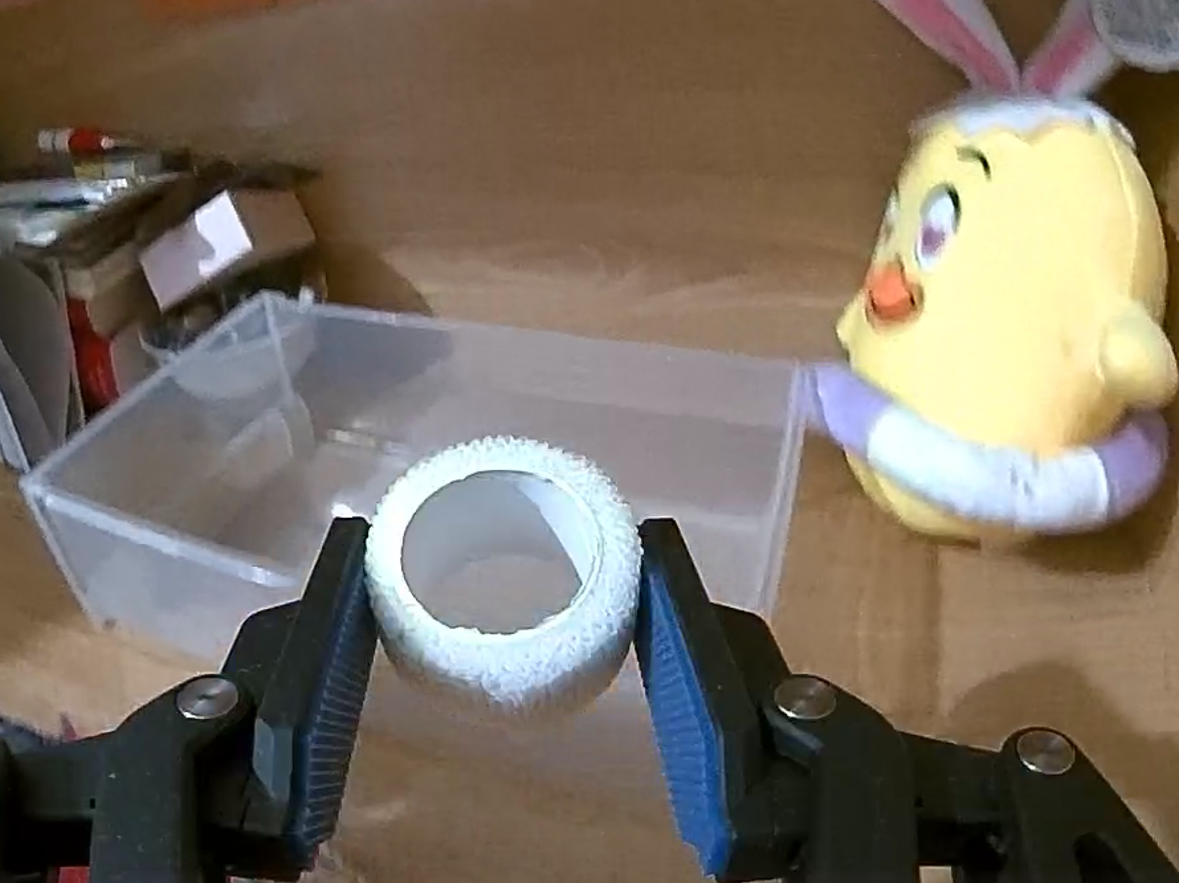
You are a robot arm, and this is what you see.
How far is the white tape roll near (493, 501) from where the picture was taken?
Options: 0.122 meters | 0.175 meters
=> 0.122 meters
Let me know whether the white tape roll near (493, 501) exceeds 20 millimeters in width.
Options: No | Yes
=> Yes
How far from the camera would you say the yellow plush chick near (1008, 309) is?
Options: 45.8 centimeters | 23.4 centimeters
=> 23.4 centimeters
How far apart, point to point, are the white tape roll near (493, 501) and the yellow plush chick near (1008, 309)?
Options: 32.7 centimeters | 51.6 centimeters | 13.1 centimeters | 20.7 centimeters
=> 20.7 centimeters
